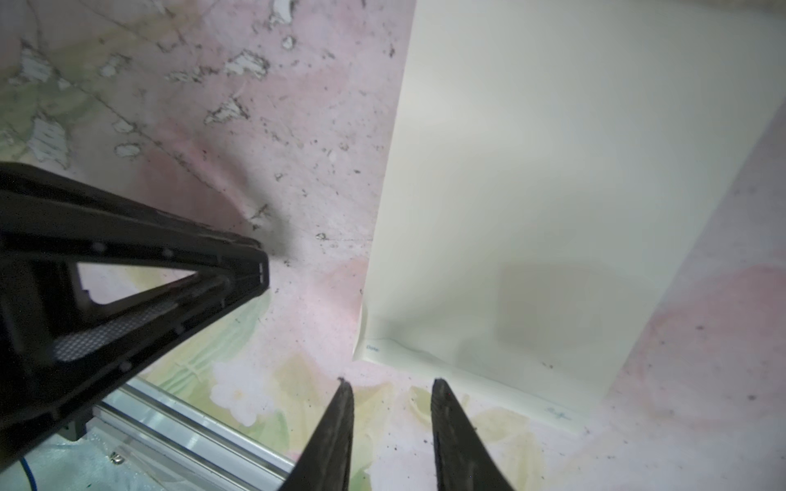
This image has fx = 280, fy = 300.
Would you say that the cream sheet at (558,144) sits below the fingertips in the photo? no
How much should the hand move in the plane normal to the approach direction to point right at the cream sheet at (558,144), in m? 0.051 to the right, then 0.075 up
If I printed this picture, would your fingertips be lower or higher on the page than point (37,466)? higher
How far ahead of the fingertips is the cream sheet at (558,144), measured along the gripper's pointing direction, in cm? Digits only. 2.6
